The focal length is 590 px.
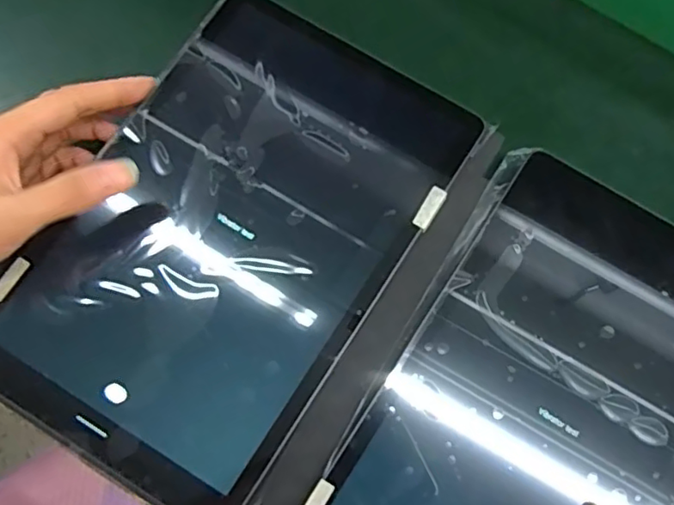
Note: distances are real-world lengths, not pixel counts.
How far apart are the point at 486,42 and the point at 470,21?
1.8cm

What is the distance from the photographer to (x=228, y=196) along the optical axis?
0.321 m

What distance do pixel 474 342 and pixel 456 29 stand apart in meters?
0.209

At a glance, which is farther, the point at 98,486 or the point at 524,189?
the point at 98,486

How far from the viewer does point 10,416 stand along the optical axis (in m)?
1.065

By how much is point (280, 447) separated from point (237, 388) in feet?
0.120

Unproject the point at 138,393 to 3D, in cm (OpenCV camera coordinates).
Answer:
(-9.6, 7.0, 29.5)

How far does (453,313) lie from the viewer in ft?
0.956

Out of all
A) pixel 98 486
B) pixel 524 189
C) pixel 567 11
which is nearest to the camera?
pixel 524 189

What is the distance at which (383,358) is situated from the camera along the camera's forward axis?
0.958ft

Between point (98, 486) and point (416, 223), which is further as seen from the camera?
point (98, 486)

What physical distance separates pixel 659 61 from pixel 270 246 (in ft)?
0.888

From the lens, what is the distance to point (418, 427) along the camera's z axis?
279mm

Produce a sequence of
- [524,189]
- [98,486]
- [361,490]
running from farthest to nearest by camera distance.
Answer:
[98,486], [524,189], [361,490]

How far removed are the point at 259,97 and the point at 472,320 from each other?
16.8 centimetres

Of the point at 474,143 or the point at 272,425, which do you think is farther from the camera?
the point at 474,143

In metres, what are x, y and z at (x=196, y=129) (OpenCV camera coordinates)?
(-0.074, -0.065, 0.333)

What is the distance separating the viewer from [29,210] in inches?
11.27

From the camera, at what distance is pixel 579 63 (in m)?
0.365

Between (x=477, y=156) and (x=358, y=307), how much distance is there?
10.8 cm

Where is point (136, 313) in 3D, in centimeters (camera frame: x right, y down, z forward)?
(-10.1, 3.2, 31.0)

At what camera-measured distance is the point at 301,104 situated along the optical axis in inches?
13.30

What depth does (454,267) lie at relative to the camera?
302 mm
